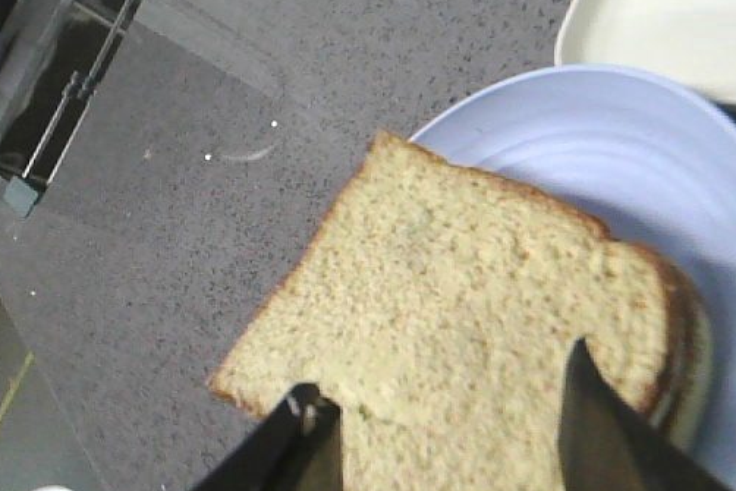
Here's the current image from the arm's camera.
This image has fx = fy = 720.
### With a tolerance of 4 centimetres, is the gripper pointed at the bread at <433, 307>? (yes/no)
yes

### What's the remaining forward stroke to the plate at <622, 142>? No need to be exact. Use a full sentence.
Counting only the direction the gripper points, the plate at <622, 142> is ahead of the jaw tips by 14 centimetres.

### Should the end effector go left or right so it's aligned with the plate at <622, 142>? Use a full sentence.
In the photo, the plate at <622, 142> is found to the right of the gripper.

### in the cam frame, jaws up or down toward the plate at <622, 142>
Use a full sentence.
In the wrist camera frame, the gripper points at the plate at <622, 142> by going up.

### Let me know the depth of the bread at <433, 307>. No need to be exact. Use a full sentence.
Along the camera's viewing axis, the bread at <433, 307> is 22 centimetres out.

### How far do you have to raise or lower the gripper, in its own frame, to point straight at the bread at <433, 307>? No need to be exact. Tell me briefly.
Shift 3 centimetres down.

